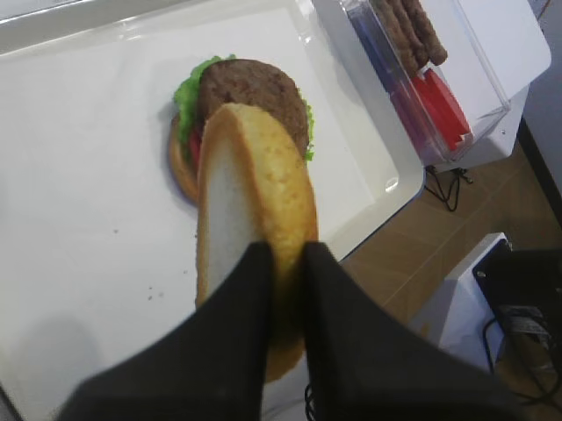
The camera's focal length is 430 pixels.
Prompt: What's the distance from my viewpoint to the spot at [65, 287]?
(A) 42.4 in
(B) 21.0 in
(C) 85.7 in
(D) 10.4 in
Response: D

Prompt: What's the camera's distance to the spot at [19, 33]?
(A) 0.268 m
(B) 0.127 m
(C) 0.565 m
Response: A

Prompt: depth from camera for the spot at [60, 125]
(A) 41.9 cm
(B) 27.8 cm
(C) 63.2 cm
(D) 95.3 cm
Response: B

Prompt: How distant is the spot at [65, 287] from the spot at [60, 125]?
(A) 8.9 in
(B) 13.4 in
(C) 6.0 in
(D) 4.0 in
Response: D

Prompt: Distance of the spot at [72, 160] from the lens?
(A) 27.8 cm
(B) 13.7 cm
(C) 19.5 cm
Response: A

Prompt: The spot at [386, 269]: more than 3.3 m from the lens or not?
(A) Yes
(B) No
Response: B

